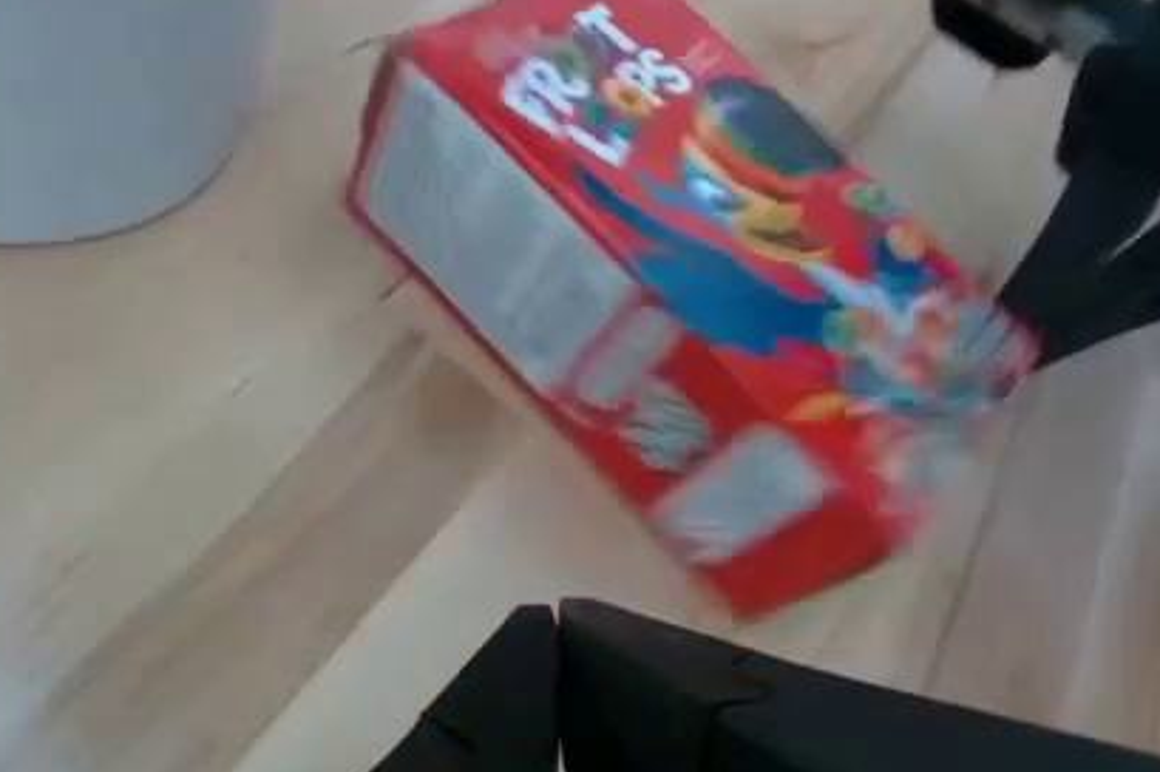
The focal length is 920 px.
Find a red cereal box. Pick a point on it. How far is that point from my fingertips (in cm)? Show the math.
Where the fingertips would meet: at (554, 646), depth ≈ 11.0 cm
Red cereal box: at (733, 319), depth ≈ 15.5 cm
Ahead = object depth - fingertip depth = 15.5 - 11.0 = 4.5 cm
Right of the fingertips ≈ 3.4 cm
Down from the fingertips ≈ -4.7 cm
Straight-line distance = sqrt(ahead^2 + right^2 + down^2) = sqrt(4.5^2 + 3.4^2 + (-4.7)^2) = 7.3 cm
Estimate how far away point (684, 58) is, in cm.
17.8
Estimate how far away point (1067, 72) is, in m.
0.34
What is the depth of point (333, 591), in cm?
15.1
